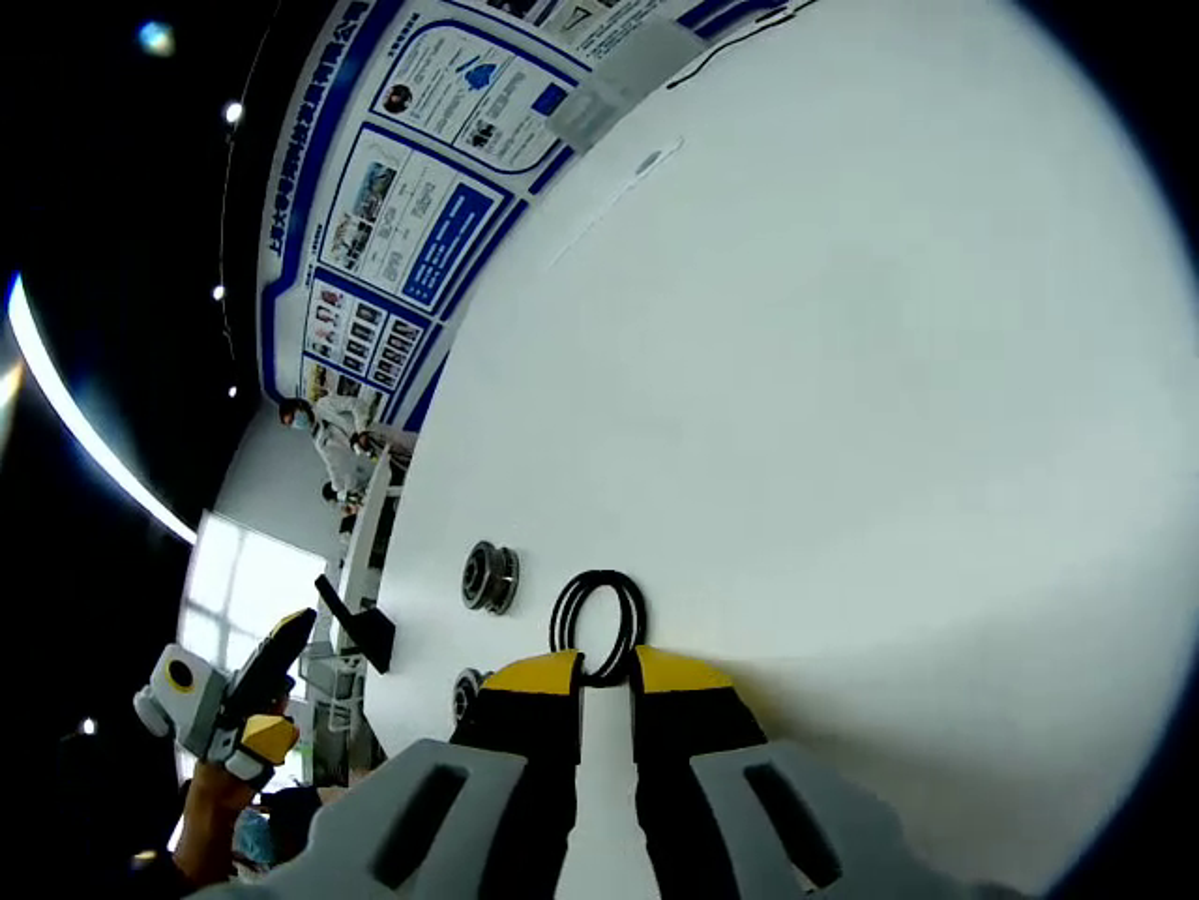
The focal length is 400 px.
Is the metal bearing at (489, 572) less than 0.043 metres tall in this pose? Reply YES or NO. YES
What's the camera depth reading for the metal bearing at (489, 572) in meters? approximately 0.201 metres
